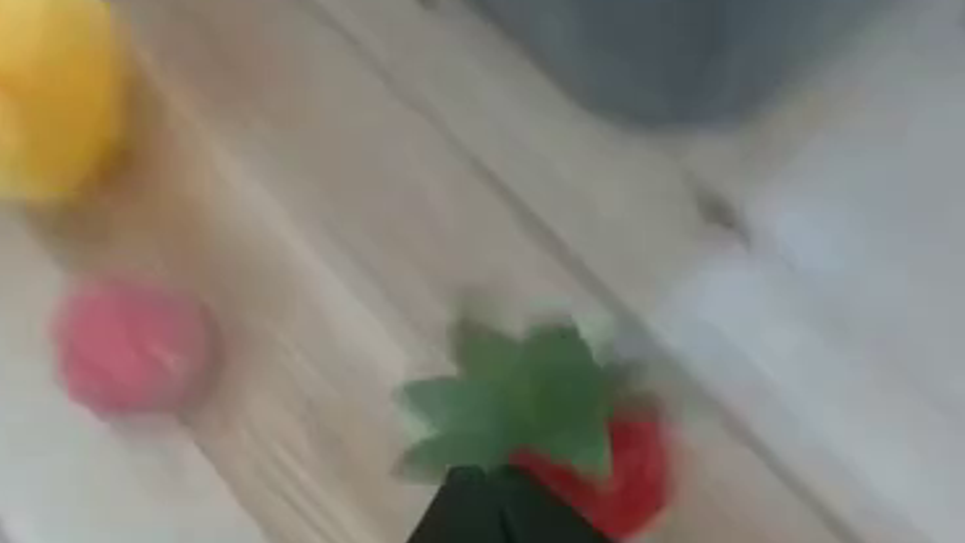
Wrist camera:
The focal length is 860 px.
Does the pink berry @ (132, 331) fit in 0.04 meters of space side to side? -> yes
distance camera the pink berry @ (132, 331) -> 0.152 meters
